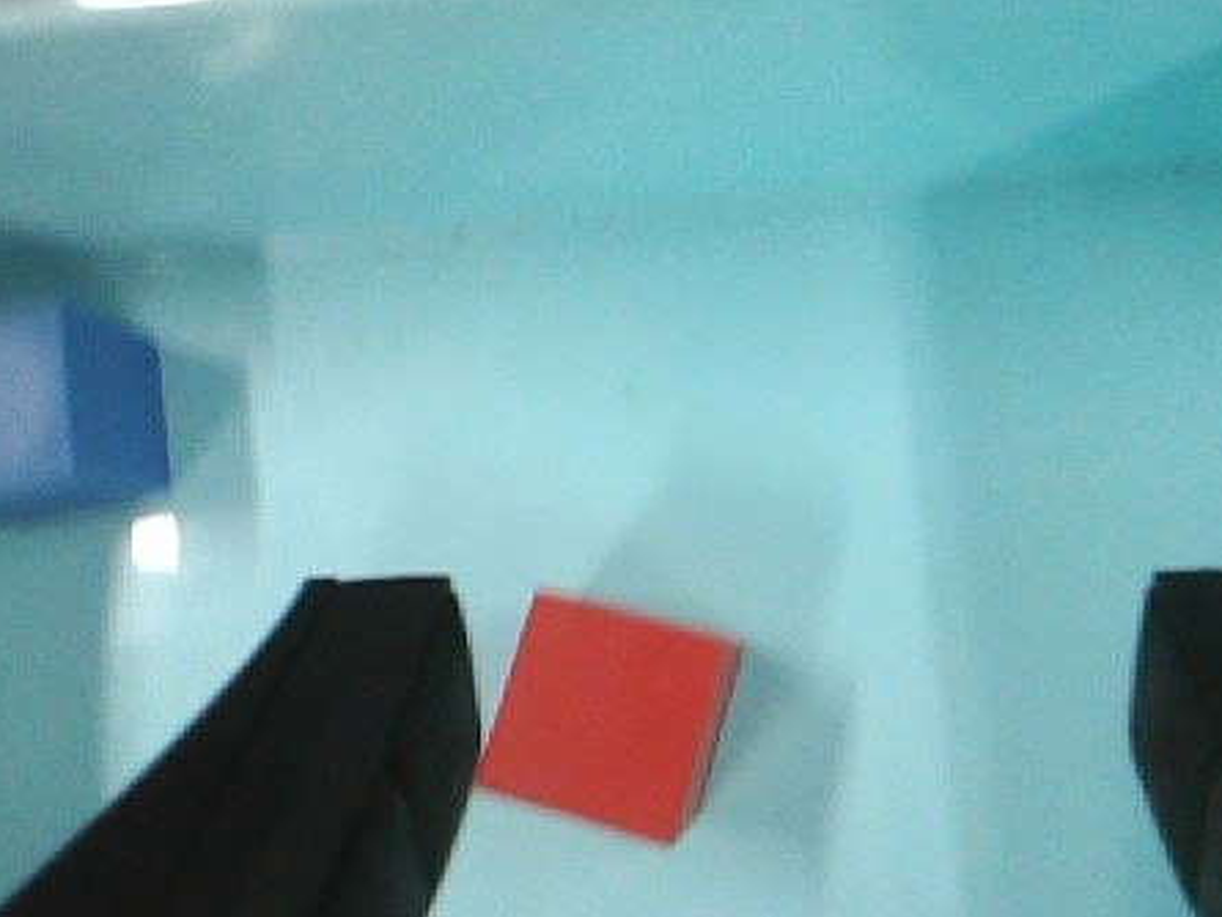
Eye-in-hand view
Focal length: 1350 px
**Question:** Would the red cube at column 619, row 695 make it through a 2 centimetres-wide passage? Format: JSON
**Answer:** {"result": false}

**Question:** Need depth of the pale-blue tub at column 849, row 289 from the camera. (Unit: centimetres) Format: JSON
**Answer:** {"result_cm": 28.6}

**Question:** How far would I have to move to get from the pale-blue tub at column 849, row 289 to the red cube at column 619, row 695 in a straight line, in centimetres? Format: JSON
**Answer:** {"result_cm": 9.7}

